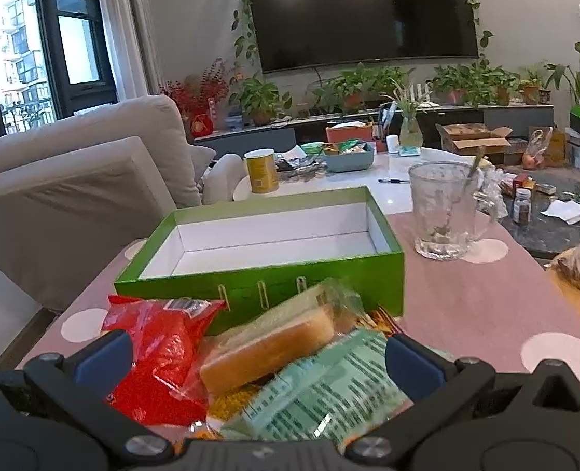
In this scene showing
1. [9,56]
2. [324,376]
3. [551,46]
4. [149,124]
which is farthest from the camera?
[551,46]

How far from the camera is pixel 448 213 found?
1.325 ft

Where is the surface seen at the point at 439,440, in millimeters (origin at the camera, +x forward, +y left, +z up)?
(55, -26, -34)

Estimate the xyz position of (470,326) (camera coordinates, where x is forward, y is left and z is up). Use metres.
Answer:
(0.315, -0.164, -0.081)

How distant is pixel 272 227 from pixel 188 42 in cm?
237.4

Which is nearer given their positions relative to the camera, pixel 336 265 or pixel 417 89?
pixel 336 265

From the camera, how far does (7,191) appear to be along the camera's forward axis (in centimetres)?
60.1

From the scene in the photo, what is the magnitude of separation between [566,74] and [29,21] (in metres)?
3.584

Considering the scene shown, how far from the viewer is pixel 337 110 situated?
2.481 meters

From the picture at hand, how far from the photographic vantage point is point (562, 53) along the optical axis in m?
2.268

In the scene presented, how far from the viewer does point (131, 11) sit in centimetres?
209.7

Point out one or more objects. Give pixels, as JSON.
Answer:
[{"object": "green box", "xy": [256, 260]}, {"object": "glass mug", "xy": [445, 213]}]

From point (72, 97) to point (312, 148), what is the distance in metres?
1.395

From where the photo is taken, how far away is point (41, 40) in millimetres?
1506

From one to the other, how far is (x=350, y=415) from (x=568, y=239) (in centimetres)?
86.4

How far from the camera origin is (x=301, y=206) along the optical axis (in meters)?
0.518

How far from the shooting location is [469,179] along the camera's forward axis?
1.251 ft

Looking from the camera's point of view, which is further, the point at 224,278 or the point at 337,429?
the point at 224,278
